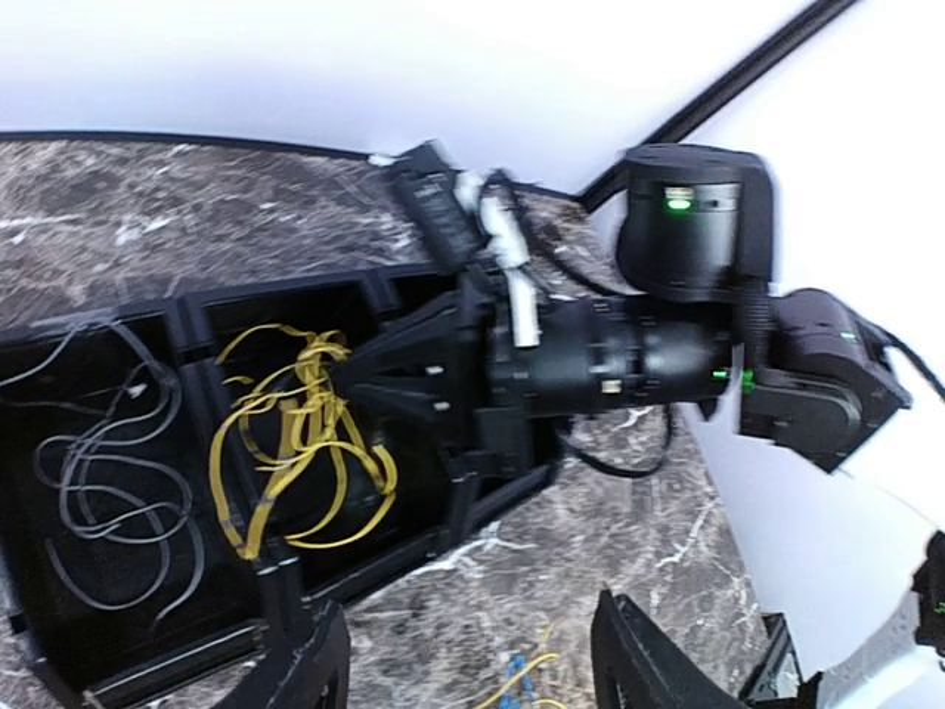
Would the NumPy slice img[:, :img.shape[1] // 2] include the marble at pixel (107, 222)? -> yes
If the black three-compartment tray at pixel (107, 656) were slid sideways to the nearer side edge of the photo, which edge would it reach, right or left? -> left
